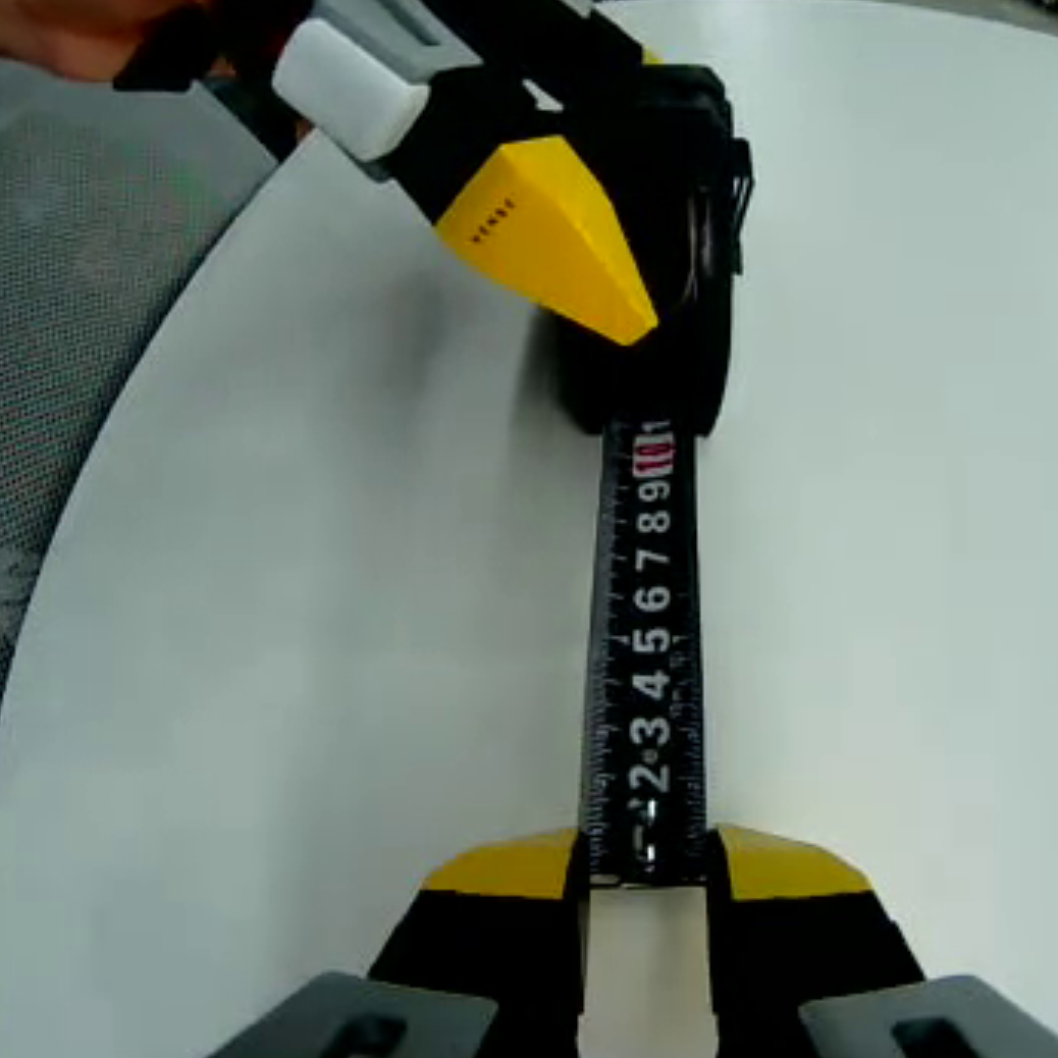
**Can the hand, opened 1 cm, get around the tape measure at (646,649)? (Y/N)**
N

**Checking: how far is the tape measure at (646,649) from my camera right now? Report lengths in centimetres. Digits only.**
13.2

